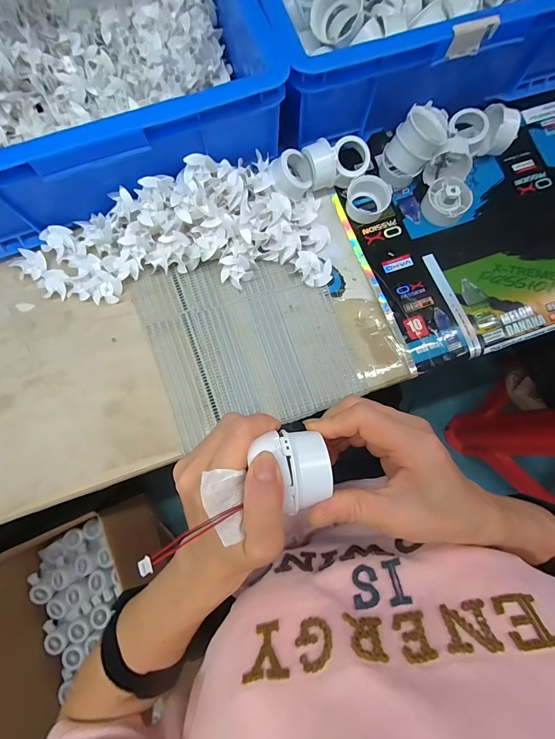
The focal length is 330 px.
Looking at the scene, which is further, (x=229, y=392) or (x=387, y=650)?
(x=229, y=392)

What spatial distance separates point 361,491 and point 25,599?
42.15 inches

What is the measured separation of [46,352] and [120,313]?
96mm

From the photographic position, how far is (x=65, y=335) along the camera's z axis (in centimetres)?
39.6

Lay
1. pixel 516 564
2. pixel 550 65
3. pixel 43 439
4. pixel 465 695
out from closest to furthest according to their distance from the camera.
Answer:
pixel 465 695, pixel 516 564, pixel 43 439, pixel 550 65

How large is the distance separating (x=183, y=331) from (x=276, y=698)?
33.1 cm

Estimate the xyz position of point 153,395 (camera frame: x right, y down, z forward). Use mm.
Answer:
(-143, 30, 381)

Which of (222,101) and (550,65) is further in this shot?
(550,65)

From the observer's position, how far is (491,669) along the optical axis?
15.4 cm

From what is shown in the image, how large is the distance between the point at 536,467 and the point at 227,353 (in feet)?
3.98

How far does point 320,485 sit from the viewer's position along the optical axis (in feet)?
0.65

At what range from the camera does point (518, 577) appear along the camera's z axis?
192 mm

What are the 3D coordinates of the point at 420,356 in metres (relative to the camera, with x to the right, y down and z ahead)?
(0.167, -0.015, 0.385)

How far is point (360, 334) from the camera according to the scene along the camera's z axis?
395 millimetres

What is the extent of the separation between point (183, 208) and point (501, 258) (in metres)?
0.39

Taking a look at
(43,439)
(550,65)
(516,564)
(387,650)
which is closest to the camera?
(387,650)

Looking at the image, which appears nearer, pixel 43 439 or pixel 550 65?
pixel 43 439

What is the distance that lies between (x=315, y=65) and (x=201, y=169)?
0.15 metres

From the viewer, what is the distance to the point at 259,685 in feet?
0.56

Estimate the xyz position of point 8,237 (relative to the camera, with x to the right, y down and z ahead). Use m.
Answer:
(-0.321, -0.157, 0.393)

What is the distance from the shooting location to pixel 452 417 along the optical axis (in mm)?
1046

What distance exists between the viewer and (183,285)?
15.97 inches

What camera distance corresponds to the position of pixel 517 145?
1.442 ft
